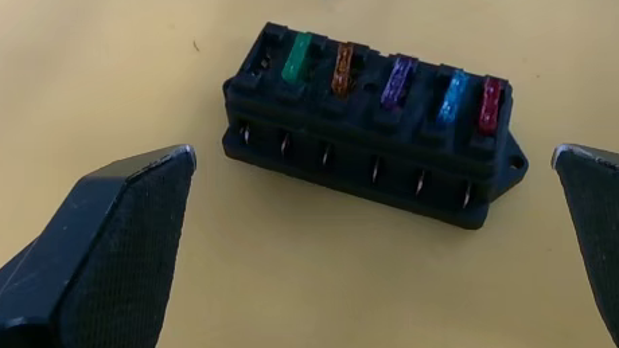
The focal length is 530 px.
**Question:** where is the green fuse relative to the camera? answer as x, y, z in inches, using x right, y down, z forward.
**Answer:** (-0.4, -0.7, 6.7)

